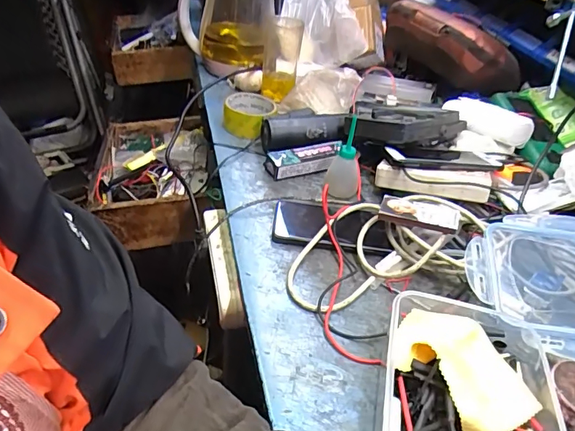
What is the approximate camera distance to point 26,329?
0.149m

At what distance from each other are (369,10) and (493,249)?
21.98 inches

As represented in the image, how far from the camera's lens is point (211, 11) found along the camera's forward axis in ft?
3.029

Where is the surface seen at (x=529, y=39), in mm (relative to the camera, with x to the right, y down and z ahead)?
(472, -343, 885)

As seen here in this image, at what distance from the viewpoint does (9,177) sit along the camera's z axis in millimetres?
213

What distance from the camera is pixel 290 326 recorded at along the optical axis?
459mm

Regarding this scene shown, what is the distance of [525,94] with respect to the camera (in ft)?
2.864

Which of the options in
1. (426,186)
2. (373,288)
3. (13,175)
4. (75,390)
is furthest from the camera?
(426,186)

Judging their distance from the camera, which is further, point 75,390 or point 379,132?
point 379,132

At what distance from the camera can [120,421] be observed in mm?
301

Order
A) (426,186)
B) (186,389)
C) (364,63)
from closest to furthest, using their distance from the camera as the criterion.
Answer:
1. (186,389)
2. (426,186)
3. (364,63)

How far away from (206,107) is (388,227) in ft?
1.483

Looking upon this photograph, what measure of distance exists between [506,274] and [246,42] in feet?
2.172

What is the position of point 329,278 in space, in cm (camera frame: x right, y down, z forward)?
(4.8, 7.2, 51.8)

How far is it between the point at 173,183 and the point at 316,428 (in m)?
0.543

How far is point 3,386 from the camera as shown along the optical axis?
0.711ft

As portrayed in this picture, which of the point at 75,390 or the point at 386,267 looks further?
the point at 386,267

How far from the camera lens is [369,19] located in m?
0.893

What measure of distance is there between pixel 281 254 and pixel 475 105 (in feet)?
1.561

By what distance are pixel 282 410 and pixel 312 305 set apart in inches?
4.72

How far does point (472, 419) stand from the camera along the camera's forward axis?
0.336m

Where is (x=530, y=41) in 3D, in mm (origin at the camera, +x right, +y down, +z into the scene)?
(471, -337, 881)

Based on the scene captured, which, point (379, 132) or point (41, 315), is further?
point (379, 132)
